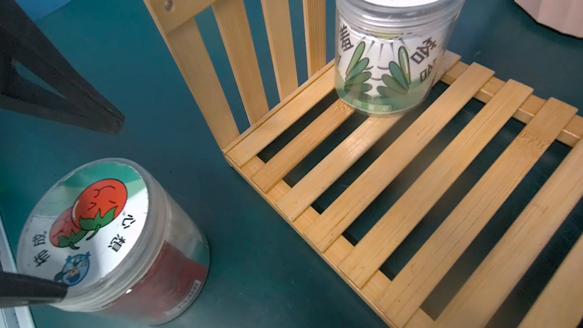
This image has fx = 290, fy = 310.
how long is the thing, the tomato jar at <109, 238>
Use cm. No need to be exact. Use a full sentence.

The maximum extent of the tomato jar at <109, 238> is roughly 11 cm.

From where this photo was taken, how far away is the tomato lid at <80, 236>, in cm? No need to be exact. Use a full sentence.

The photo places the tomato lid at <80, 236> at a depth of 15 cm.

